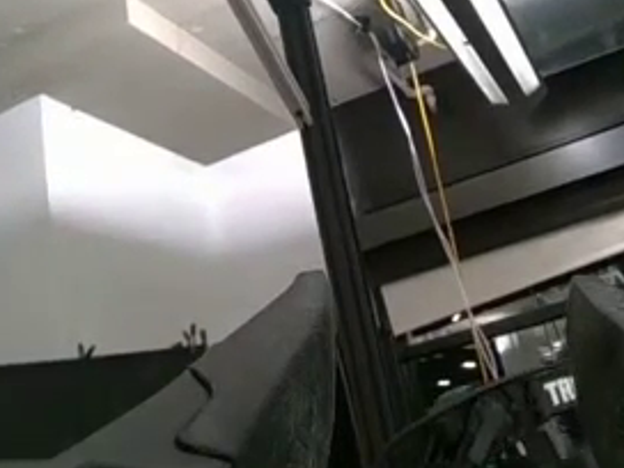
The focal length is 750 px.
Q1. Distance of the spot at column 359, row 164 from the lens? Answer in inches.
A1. 160.6 in

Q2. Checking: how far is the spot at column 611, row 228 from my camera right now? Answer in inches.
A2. 136.5 in

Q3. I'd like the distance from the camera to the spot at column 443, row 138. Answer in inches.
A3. 149.8 in

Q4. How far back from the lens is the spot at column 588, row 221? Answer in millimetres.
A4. 3515 mm

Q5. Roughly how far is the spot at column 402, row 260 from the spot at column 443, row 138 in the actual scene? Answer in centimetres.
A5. 66.7 cm

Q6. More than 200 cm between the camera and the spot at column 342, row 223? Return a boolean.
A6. false

